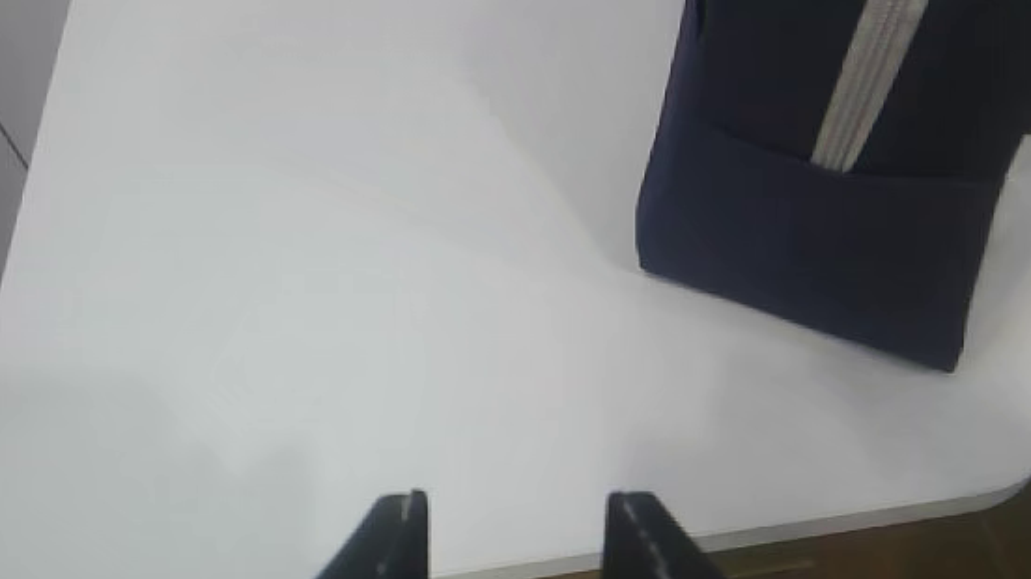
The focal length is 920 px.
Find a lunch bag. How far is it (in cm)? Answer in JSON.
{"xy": [835, 144], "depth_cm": 30.8}
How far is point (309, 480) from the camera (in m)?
0.368
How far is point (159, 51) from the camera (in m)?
0.538
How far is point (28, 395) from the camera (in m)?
0.400
